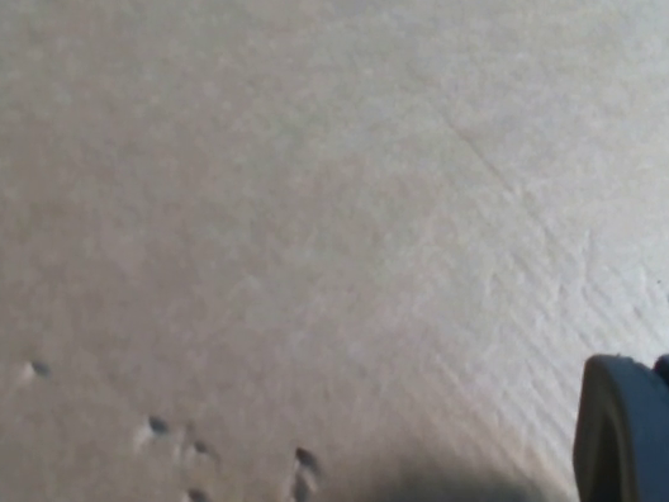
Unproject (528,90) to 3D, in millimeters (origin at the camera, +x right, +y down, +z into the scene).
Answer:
(45, -37, 177)

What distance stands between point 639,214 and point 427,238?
5.7 cm

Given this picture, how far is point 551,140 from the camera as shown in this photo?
171mm

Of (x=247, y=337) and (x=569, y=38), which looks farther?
(x=569, y=38)

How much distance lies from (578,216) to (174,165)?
84mm

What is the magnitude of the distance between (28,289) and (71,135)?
29 millimetres

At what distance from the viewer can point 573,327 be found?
143mm

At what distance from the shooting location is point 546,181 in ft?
0.53

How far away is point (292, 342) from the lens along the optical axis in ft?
0.39

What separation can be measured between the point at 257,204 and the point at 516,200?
0.06 meters

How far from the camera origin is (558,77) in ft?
0.60

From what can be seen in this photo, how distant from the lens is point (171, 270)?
0.387ft

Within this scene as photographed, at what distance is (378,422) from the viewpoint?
118 mm

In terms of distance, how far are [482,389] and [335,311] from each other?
0.03 metres

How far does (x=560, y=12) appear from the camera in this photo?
20.0 cm

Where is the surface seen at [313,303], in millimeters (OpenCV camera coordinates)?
(-3, 9, 125)

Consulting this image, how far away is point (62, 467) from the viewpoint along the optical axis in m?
0.10

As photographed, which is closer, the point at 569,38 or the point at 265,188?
the point at 265,188

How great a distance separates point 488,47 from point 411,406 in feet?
0.32

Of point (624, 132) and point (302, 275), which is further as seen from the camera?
point (624, 132)

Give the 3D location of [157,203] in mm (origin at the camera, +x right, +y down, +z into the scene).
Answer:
(-28, -8, 123)
